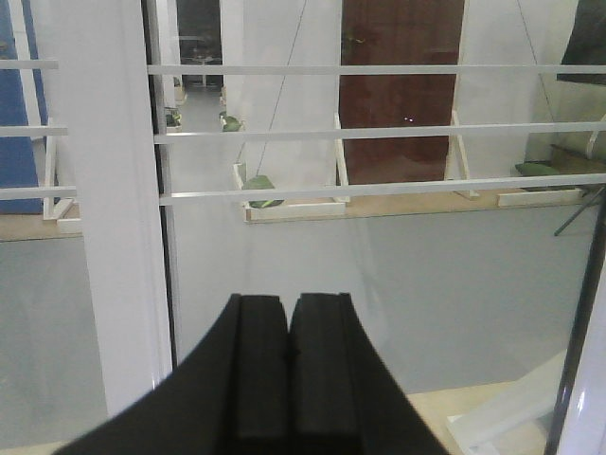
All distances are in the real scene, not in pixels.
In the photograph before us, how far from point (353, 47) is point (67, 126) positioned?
29.6 centimetres

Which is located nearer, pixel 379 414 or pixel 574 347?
pixel 379 414

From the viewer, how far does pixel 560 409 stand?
0.72 meters

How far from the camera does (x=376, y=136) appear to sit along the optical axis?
507 mm

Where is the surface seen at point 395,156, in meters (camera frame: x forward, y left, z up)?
(0.513, -0.111, 0.056)

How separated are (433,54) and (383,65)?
0.217ft

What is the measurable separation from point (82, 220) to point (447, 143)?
0.39m

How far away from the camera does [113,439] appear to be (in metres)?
0.07

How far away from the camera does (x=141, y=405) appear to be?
0.247 ft

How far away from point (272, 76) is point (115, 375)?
1.231 ft

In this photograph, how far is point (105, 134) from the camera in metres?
0.44

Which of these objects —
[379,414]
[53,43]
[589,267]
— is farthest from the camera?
[589,267]

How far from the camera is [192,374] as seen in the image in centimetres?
8.3

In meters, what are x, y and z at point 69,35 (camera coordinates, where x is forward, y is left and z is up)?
(0.404, 0.191, 0.148)

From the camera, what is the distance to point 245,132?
511 mm

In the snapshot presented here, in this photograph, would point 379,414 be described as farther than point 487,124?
No

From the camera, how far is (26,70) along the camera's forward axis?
0.49m

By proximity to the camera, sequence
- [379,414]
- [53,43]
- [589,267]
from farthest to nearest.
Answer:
[589,267]
[53,43]
[379,414]

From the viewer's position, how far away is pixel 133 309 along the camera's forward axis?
0.51m

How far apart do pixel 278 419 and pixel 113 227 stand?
0.44m

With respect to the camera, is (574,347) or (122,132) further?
(574,347)

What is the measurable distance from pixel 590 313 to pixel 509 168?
27.3 centimetres

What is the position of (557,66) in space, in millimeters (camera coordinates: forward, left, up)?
(552, -307, 165)
